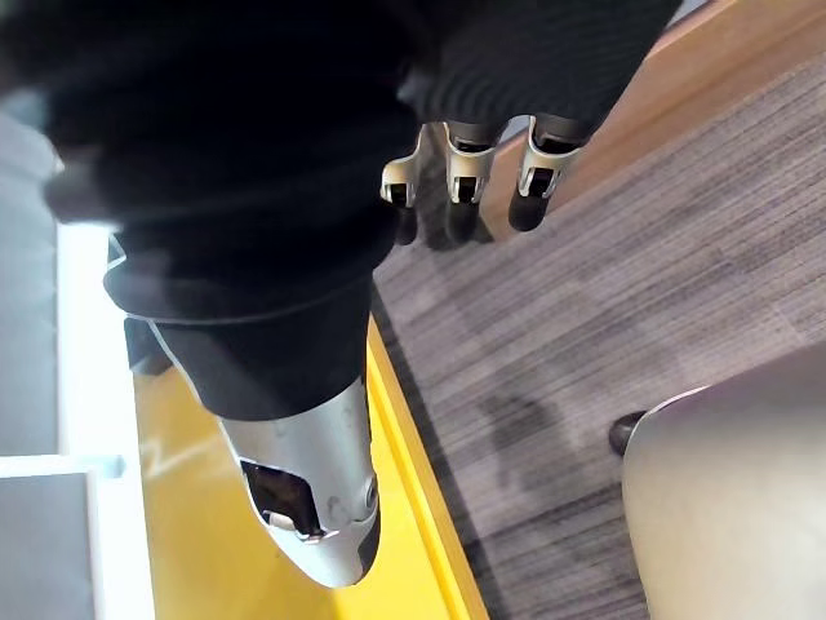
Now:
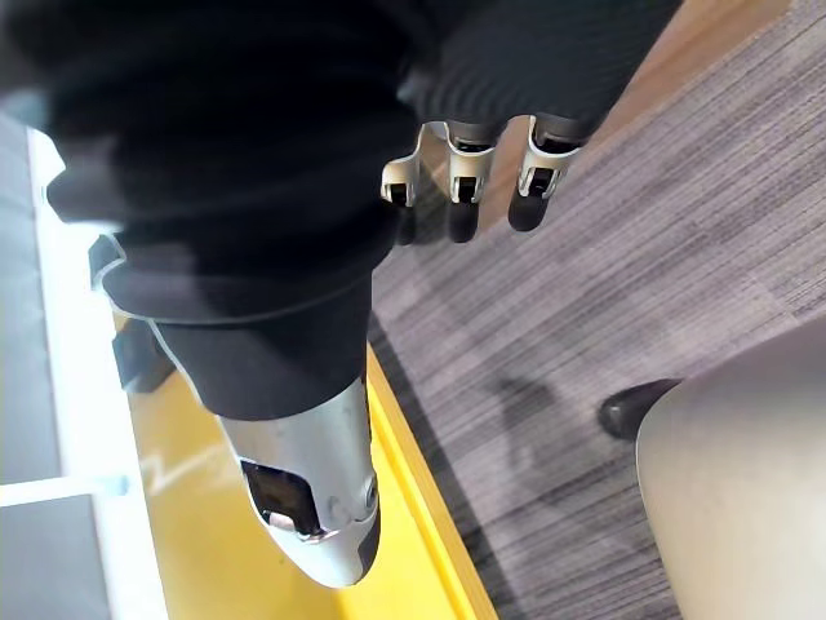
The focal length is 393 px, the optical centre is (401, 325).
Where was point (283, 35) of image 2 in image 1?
on the gripper
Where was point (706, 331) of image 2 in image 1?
[725, 359]
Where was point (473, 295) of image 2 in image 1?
[489, 304]
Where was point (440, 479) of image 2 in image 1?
[444, 486]
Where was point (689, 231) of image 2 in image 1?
[714, 259]
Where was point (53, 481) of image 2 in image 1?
[50, 457]
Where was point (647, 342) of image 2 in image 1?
[664, 366]
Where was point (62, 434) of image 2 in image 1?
[62, 410]
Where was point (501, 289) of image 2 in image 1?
[518, 301]
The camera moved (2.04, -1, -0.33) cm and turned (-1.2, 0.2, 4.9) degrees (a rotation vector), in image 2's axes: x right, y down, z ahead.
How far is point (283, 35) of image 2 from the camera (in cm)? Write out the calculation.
Same point in image 1: it moves with the camera, so can't triangulate
Estimated depth ≈ 4.1 cm
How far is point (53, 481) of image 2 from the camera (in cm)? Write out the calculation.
Same point in image 1: (50, 457)
Lens distortion: small
Corrected for the turn = (50, 457) rotated by (1.2, -0.2, -4.9) degrees = (62, 478)
Disparity in x = 62 - 53 = 9 px, too small to triangulate
Estimated depth ≈ 83.6 cm
